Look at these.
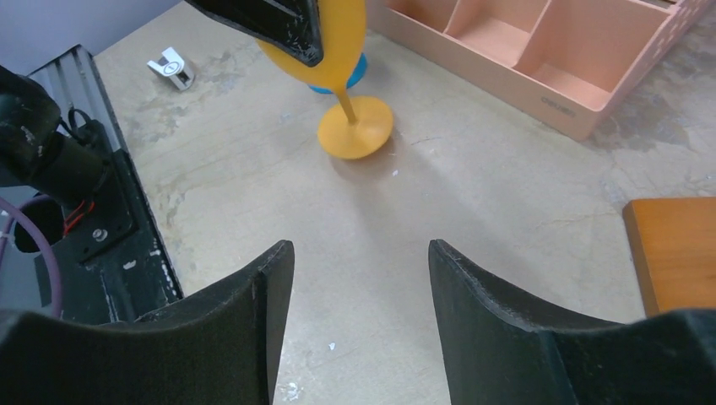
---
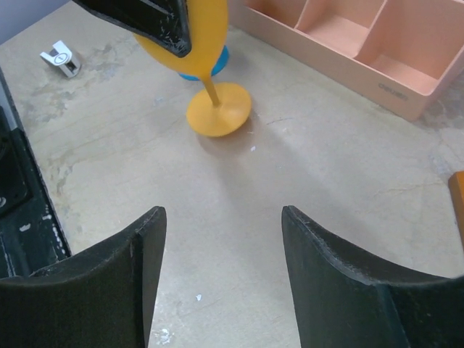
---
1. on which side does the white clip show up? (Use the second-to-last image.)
left
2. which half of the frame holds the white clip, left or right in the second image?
left
